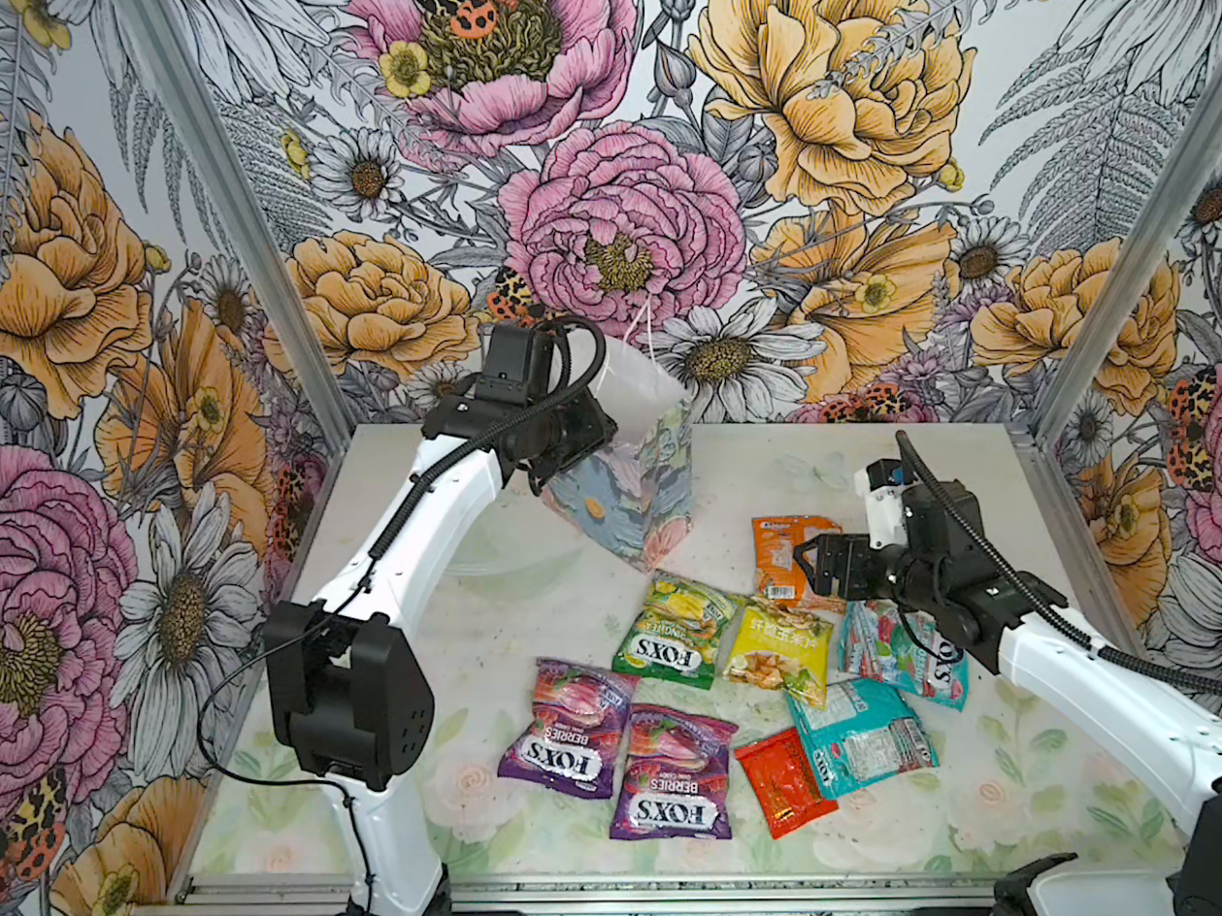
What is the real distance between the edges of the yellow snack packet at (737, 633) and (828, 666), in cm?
12.3
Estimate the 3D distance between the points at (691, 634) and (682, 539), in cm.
17.3
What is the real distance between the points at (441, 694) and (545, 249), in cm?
61.2
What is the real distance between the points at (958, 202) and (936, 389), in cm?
33.8
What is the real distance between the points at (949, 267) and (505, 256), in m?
0.630
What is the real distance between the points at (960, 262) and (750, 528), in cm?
48.3
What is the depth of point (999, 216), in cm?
99.5
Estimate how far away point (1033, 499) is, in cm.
115.0
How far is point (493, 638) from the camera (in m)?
0.991
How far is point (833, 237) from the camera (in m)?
1.013
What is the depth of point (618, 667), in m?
0.958
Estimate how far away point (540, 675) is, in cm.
92.0
